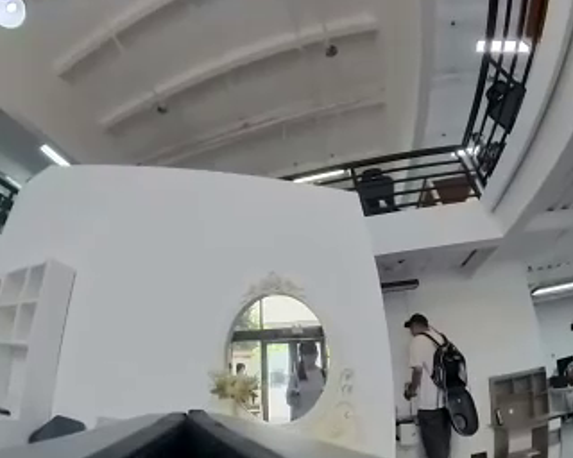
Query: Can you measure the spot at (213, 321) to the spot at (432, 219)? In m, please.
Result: 2.60
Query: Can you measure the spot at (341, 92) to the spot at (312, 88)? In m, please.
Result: 0.57
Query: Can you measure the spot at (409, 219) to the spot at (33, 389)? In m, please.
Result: 3.58
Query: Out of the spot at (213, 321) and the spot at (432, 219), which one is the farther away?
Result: spot at (432, 219)
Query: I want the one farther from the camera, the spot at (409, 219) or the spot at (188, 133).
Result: spot at (188, 133)
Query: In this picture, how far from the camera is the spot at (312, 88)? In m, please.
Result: 5.22
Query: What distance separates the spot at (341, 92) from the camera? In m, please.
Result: 5.36
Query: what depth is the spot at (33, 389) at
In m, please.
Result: 0.95
